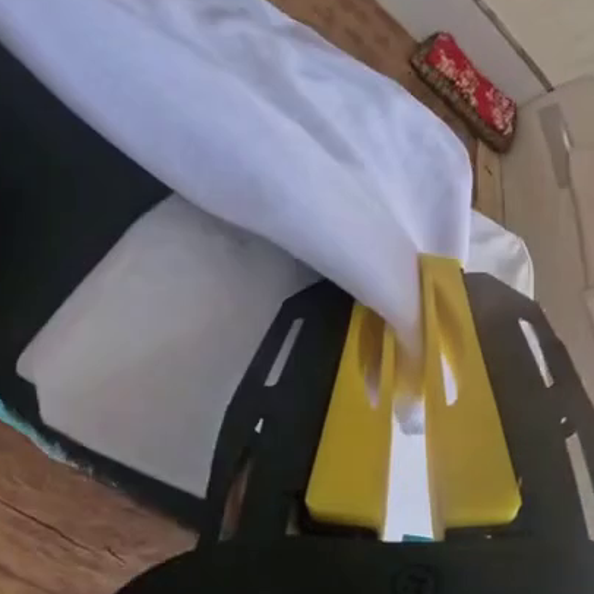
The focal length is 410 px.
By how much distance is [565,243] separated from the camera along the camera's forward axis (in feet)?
3.745

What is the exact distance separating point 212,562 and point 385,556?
25 mm

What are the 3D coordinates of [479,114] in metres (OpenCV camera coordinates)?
(0.772, -0.812, 1.571)

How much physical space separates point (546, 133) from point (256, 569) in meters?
2.023

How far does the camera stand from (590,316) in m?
0.926

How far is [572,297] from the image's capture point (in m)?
1.011

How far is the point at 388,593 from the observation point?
0.045 meters

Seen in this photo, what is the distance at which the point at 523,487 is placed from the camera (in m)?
0.057

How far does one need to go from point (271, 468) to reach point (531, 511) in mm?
45

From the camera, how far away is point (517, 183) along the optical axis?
1505 millimetres

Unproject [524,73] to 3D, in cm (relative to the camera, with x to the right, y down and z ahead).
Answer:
(113.6, -118.6, 171.9)

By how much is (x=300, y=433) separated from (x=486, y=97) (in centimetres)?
202.6

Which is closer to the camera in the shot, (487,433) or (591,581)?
(591,581)

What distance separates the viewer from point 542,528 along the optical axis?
0.051m

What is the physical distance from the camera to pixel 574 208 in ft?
3.895

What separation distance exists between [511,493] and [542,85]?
2.377 m

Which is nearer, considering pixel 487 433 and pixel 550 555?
pixel 550 555

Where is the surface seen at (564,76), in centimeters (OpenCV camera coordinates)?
(134.7, -117.9, 164.4)

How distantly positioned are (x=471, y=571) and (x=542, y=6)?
227.7 cm

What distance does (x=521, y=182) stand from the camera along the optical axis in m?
1.486
